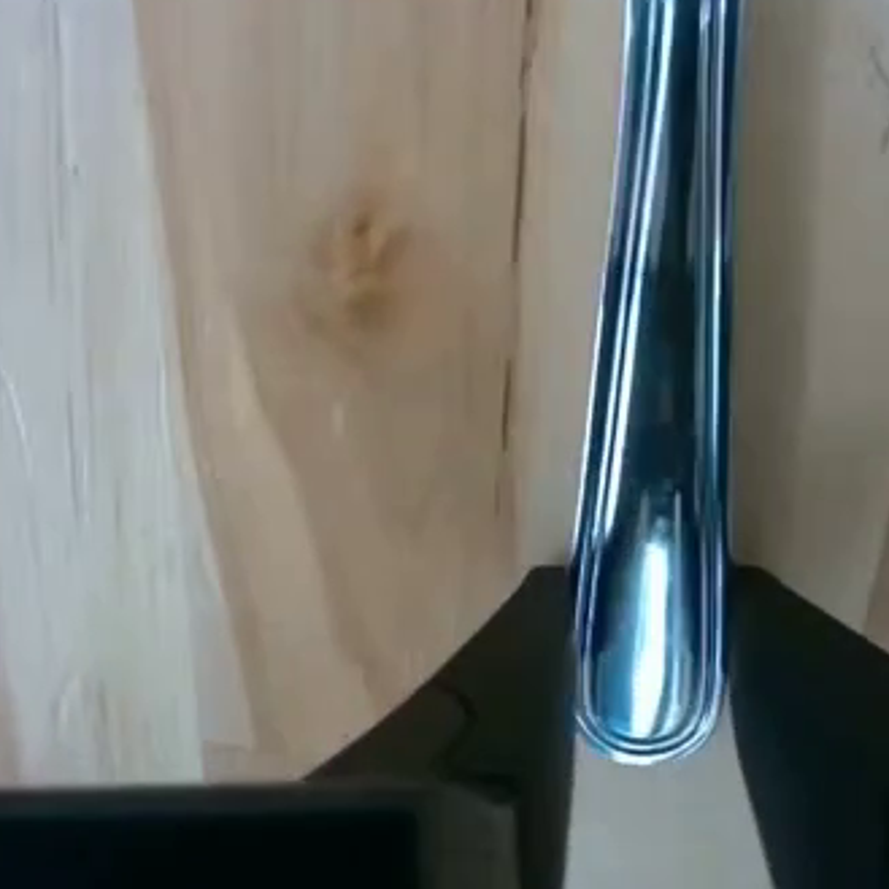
What is the two-direction offset between the gripper axis and the thin metal utensil at <652, 503>?

left by 1 millimeter / up by 17 millimeters

